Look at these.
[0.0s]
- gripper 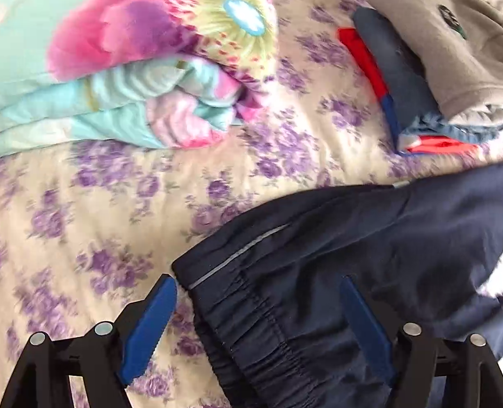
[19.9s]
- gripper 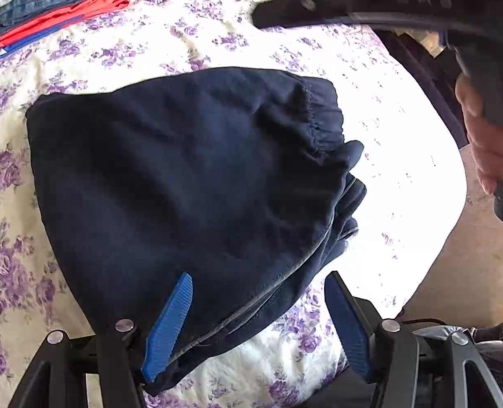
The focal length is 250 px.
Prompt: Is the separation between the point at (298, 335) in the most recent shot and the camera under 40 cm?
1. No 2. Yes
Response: 2. Yes

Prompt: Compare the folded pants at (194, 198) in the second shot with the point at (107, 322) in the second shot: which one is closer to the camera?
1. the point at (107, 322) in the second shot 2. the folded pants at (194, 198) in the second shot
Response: 1. the point at (107, 322) in the second shot

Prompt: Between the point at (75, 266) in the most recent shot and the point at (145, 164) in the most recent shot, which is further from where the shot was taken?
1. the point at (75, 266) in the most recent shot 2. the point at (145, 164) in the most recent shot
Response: 2. the point at (145, 164) in the most recent shot

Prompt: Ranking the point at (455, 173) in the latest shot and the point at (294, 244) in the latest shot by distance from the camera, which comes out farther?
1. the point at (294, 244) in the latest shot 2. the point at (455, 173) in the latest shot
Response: 2. the point at (455, 173) in the latest shot

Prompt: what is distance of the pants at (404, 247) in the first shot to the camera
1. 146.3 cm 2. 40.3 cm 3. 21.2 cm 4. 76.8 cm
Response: 3. 21.2 cm

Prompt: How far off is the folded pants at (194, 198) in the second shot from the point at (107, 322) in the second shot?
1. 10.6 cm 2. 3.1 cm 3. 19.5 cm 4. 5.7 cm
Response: 1. 10.6 cm

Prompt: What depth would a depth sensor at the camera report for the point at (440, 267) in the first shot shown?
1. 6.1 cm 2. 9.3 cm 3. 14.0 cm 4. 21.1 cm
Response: 4. 21.1 cm

